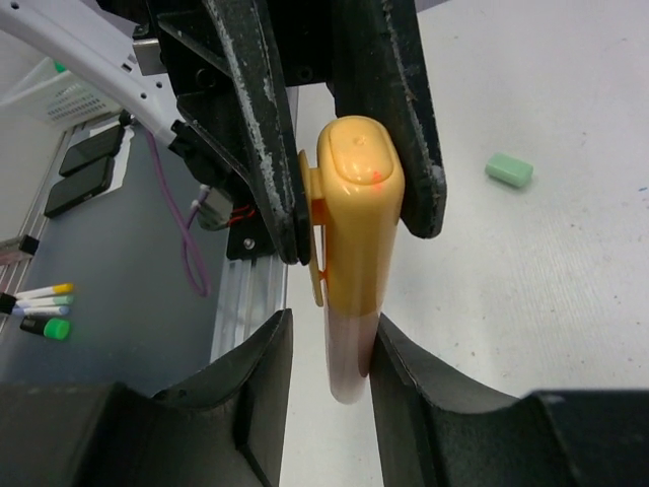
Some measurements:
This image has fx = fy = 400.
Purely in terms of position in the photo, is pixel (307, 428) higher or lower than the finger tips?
lower
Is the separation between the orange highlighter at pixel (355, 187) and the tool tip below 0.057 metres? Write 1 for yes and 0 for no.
0
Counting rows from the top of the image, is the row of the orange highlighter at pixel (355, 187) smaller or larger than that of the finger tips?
smaller
